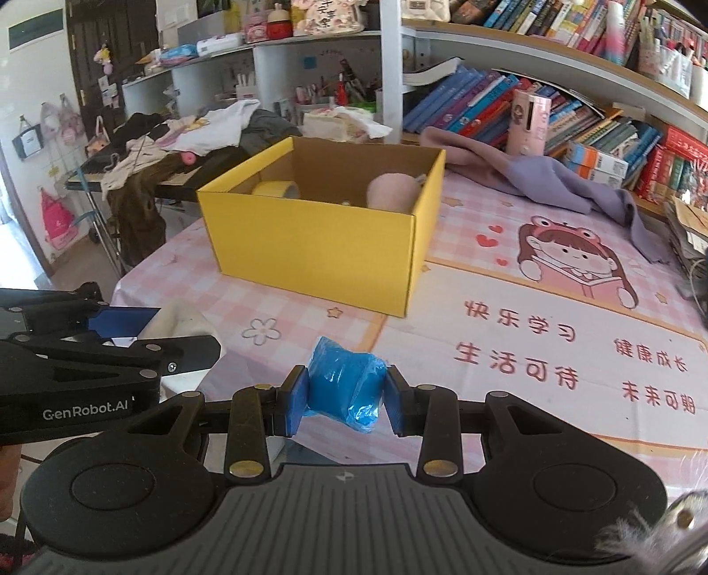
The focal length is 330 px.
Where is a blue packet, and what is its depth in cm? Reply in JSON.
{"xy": [345, 380], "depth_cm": 12.9}
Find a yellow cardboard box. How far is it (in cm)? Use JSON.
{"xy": [315, 246], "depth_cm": 31.5}
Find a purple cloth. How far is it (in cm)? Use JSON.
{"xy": [539, 178], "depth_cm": 50.8}
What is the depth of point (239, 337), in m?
0.326
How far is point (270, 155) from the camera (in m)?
0.432
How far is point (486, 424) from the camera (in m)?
0.081
